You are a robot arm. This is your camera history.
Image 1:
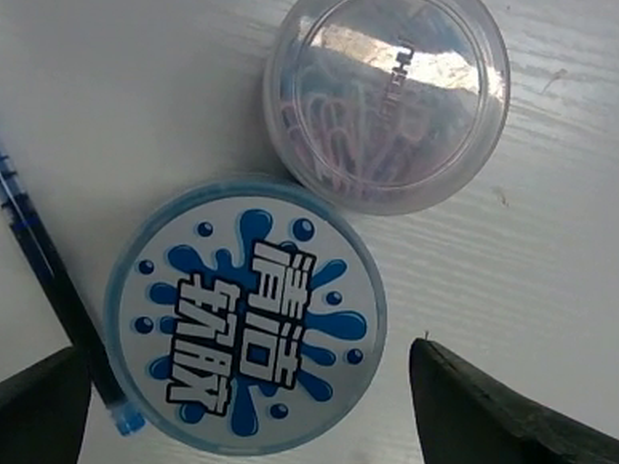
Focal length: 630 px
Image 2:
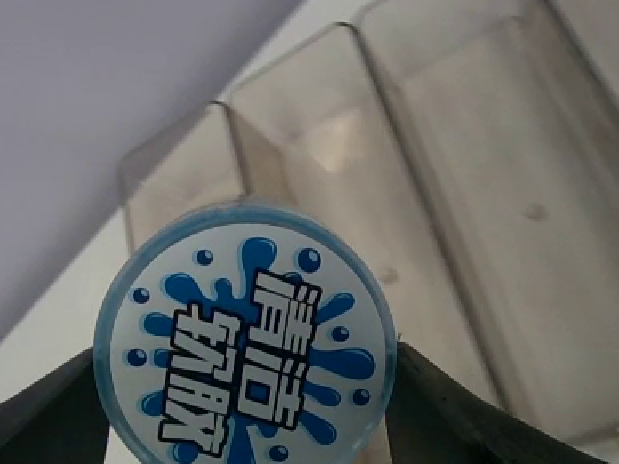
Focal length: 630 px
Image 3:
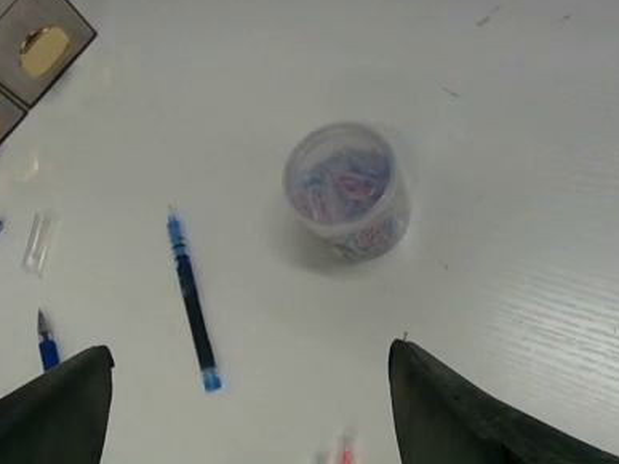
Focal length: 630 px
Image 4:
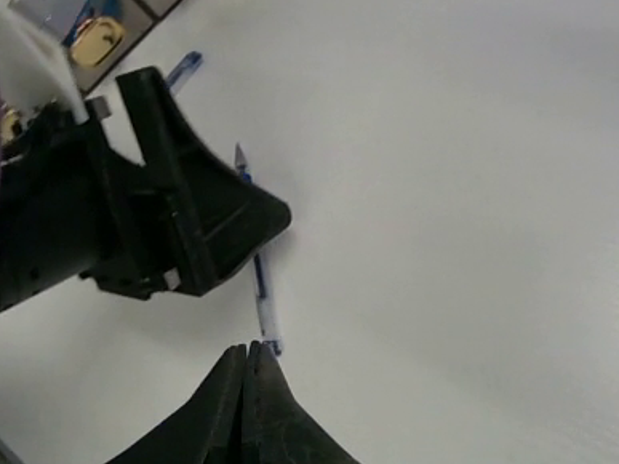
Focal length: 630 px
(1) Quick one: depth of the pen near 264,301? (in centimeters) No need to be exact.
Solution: 36
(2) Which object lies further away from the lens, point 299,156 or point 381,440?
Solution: point 299,156
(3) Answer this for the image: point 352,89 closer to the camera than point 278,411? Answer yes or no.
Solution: no
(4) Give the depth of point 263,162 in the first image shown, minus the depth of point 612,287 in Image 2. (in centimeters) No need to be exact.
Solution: -8
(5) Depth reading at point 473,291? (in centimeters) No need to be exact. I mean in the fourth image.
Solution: 31
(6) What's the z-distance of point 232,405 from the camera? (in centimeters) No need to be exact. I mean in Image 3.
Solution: 35
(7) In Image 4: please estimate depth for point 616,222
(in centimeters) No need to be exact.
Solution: 30
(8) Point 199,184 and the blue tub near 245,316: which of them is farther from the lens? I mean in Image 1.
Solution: point 199,184
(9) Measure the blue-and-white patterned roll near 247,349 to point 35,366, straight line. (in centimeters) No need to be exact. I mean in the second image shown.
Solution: 37
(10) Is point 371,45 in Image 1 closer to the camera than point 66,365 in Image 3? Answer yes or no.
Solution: no
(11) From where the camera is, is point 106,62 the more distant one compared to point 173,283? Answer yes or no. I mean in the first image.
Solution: yes
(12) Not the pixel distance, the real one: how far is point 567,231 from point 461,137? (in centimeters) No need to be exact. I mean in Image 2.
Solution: 8
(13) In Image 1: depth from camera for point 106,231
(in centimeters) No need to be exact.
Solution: 20
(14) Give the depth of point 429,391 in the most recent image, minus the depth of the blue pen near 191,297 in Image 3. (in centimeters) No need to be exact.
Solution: -7
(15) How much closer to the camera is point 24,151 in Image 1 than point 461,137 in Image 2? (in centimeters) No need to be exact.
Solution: 15
